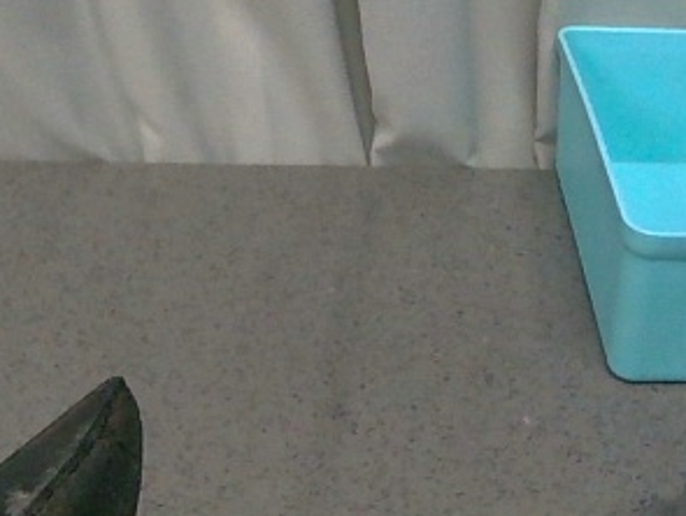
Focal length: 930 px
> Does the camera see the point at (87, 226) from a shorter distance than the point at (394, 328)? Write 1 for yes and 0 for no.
0
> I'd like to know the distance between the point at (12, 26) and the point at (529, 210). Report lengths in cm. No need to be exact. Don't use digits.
thirty-five centimetres
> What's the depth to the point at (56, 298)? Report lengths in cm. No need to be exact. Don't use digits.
fifty-five centimetres
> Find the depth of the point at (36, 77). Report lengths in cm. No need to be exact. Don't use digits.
sixty-three centimetres
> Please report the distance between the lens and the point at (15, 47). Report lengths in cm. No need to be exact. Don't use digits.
sixty-two centimetres
